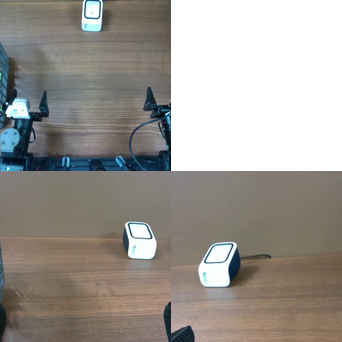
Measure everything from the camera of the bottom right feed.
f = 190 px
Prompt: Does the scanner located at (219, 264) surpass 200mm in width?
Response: no

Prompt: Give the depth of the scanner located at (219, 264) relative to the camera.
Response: 48.5cm

